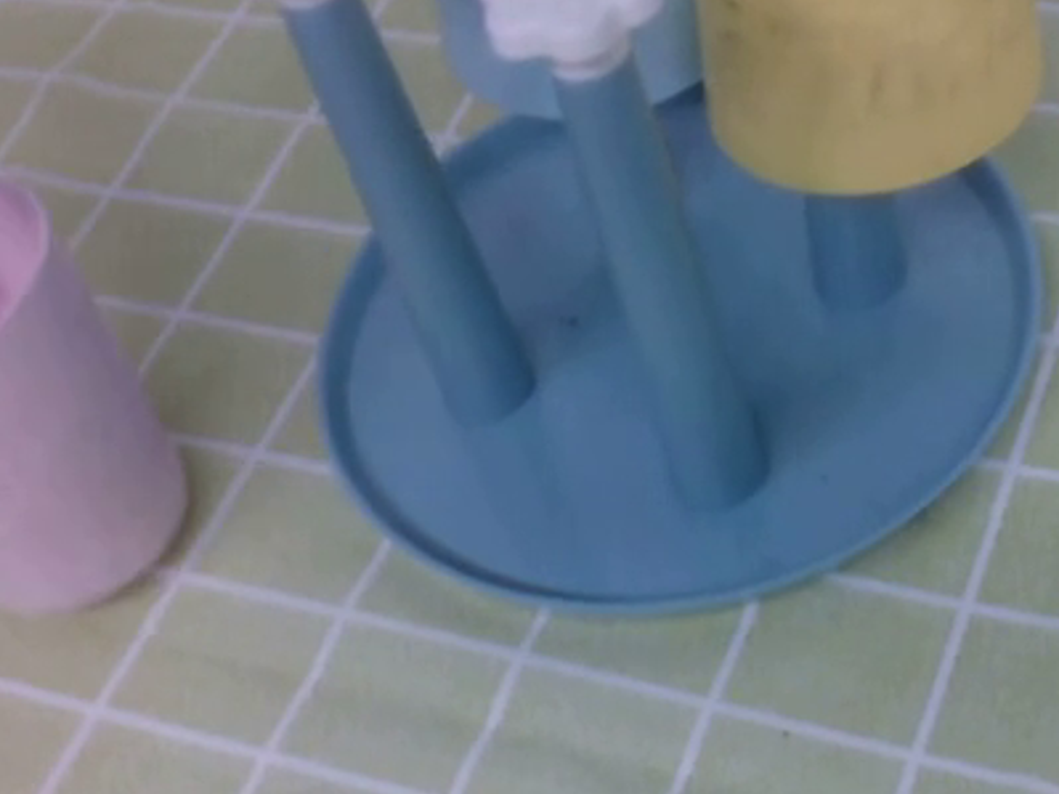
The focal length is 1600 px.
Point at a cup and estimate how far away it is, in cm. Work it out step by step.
Location: (25, 447)
Endpoints: (46, 219), (46, 612)
Size in the image = 612 - 219 = 393 px
Actual size ≈ 10.4 cm
Depth = focal length * actual size / size in the image = 1600 * 10.4 / 393 = 42.3 cm
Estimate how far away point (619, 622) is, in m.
0.403
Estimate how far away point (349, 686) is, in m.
0.406
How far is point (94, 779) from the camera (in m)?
0.404
